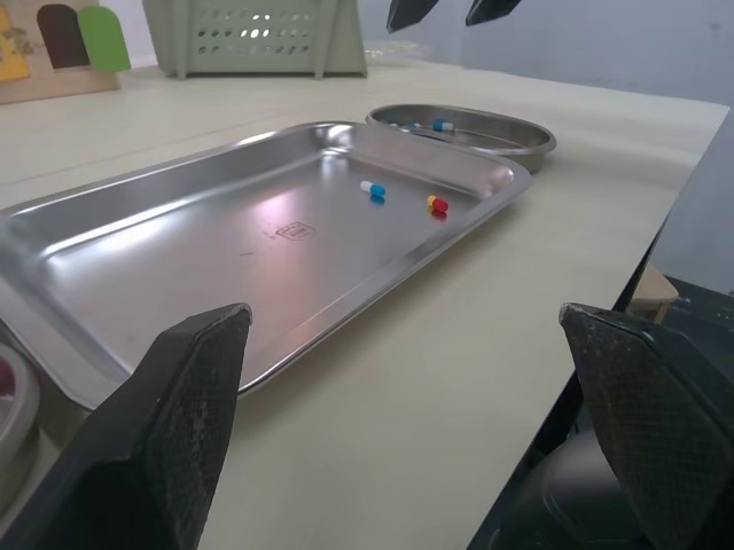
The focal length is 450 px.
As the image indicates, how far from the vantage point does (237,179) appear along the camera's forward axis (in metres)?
0.350

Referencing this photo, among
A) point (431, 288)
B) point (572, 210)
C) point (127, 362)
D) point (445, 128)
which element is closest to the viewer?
point (127, 362)

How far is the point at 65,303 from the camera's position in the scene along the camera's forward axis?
21.7 centimetres

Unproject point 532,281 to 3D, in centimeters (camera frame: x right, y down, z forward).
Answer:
(8.7, 0.4, 24.4)

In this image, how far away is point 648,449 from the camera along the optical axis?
0.072 meters

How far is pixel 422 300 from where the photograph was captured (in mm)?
225

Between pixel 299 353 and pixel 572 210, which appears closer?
pixel 299 353

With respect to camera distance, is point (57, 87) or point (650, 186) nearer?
point (650, 186)

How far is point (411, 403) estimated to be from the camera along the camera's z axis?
6.71 inches

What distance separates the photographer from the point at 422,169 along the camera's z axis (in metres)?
0.364

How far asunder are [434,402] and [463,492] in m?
0.036

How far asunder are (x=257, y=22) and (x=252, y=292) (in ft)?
1.824

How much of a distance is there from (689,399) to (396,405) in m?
0.117

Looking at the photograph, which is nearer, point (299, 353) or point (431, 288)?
point (299, 353)

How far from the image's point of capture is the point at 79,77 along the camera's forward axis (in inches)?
22.22

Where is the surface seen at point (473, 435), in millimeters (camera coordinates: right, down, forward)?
(36, 57, 159)

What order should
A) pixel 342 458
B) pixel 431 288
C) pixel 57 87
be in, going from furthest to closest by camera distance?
pixel 57 87, pixel 431 288, pixel 342 458

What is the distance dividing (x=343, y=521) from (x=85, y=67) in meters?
0.654

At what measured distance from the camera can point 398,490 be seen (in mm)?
141

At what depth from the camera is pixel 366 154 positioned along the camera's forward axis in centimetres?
39.0

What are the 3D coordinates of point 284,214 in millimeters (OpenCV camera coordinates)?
(-59, -40, 306)

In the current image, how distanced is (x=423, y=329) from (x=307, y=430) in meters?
0.074

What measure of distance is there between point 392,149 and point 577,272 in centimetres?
19.1
